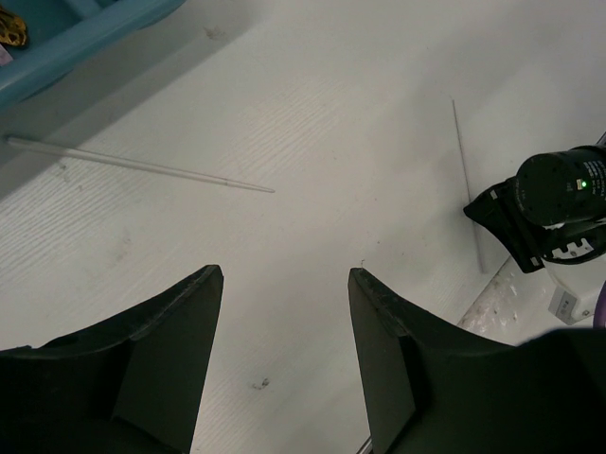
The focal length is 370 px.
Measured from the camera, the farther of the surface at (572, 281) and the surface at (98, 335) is the surface at (572, 281).
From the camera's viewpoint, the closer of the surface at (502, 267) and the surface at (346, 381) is the surface at (346, 381).
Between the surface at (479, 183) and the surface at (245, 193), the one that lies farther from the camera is the surface at (479, 183).
